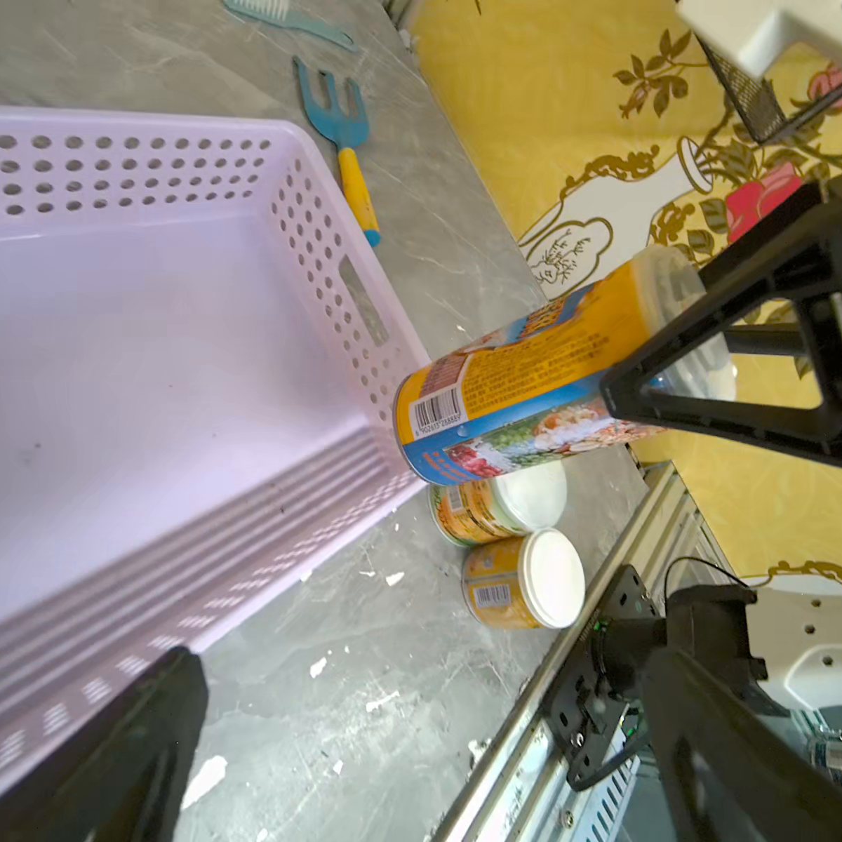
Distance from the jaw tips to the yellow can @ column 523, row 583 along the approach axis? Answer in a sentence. Looking down the gripper's axis, the fingertips are behind the yellow can @ column 523, row 583 by 186 mm.
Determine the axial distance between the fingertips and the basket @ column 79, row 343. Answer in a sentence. Depth-wise, along the approach, the basket @ column 79, row 343 lies in front of the fingers by 206 mm.
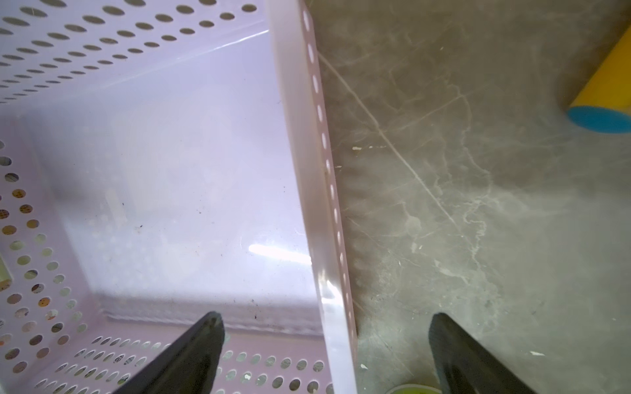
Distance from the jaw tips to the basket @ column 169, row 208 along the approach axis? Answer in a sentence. Looking down the gripper's axis, the fingertips are behind the basket @ column 169, row 208 by 119 mm.
